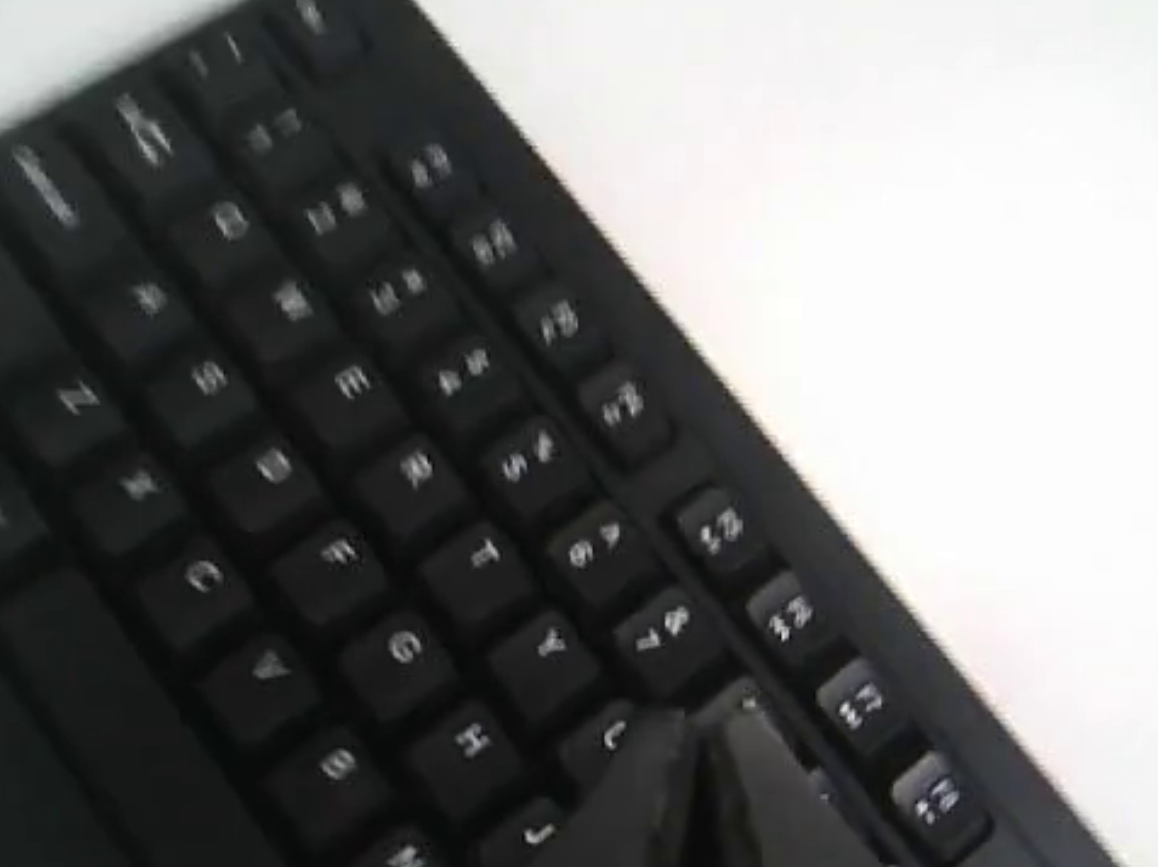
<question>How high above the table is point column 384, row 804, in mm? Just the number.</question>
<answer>20</answer>
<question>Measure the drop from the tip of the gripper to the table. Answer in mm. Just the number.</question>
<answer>92</answer>
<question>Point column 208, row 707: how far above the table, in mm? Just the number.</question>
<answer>18</answer>
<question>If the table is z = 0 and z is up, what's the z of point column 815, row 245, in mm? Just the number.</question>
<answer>0</answer>
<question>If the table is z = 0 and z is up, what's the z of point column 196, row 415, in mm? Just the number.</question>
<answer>21</answer>
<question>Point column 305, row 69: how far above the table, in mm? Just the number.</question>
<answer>22</answer>
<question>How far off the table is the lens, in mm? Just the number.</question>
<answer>216</answer>
